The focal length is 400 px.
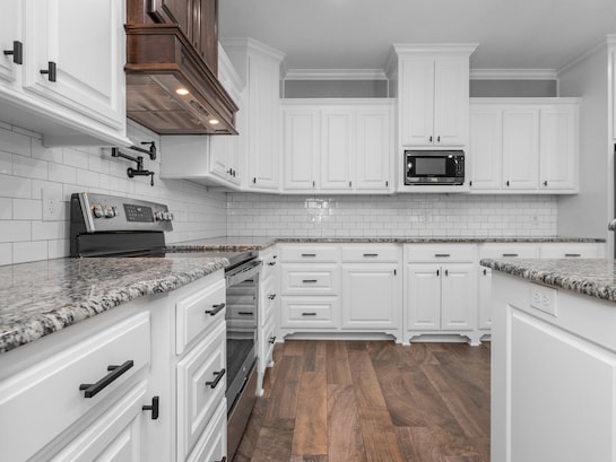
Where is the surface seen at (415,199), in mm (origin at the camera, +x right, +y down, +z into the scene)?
(1117, -329, 4109)

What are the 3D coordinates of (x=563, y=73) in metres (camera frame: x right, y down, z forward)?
(2.61, -1.60, 4.01)

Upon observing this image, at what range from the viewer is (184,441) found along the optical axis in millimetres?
1111

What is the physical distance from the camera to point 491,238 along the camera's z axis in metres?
3.50

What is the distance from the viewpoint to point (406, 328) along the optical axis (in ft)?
11.5

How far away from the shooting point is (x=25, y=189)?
141 centimetres

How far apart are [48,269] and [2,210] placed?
287 mm

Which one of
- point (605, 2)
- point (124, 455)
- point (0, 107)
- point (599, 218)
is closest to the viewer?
point (124, 455)

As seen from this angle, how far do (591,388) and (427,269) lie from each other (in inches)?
101

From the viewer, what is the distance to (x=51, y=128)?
1.33 meters

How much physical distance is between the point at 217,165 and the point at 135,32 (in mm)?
1321

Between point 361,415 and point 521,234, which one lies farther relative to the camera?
point 521,234

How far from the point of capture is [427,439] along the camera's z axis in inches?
74.0

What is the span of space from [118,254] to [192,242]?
1146mm

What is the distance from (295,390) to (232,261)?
1.15m

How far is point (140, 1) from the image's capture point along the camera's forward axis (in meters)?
1.48

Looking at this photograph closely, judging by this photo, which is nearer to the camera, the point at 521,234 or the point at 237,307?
the point at 237,307

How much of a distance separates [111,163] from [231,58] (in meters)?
1.96

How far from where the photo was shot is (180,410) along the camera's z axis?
1.09 m

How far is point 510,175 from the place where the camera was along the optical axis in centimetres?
384

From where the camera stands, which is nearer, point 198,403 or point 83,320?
point 83,320

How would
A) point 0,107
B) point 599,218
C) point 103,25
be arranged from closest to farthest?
point 0,107 < point 103,25 < point 599,218

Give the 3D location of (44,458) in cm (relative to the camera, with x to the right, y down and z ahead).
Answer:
(-40, 35, 61)
